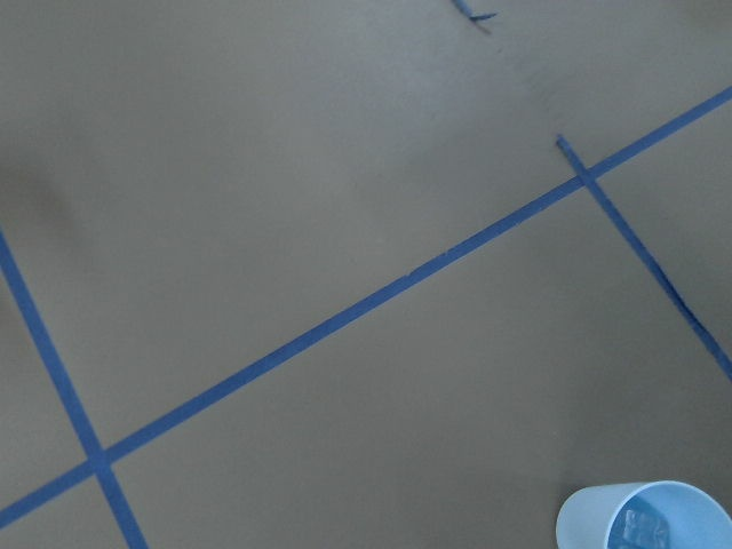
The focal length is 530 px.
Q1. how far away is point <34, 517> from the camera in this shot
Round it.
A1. About 13 in.

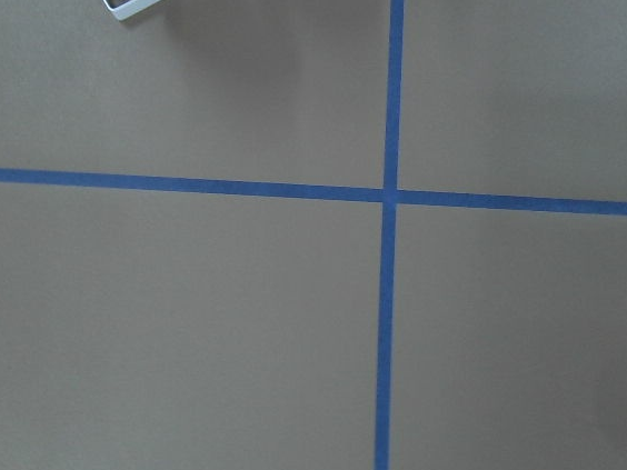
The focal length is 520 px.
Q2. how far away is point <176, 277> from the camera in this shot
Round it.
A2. About 15 in.

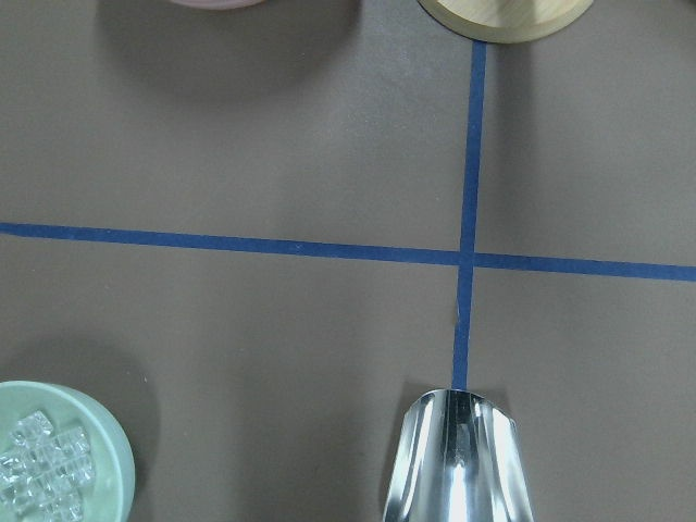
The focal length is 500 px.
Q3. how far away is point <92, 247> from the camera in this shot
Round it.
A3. About 15 in.

